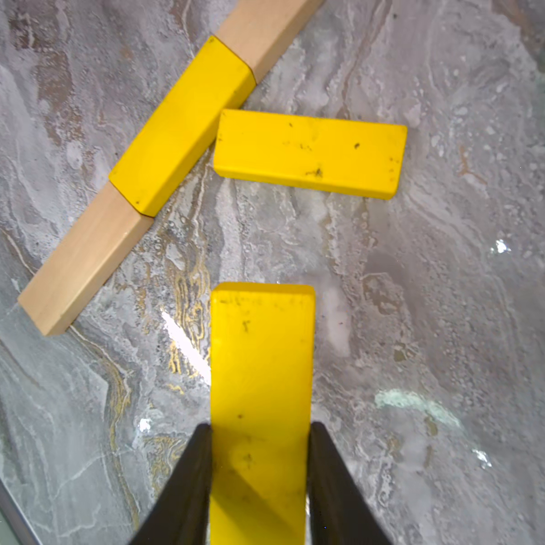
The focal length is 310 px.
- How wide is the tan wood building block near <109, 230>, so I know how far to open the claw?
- Approximately 32 mm.
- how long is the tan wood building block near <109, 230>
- Approximately 88 mm.
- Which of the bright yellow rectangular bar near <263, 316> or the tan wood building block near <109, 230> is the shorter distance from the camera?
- The bright yellow rectangular bar.
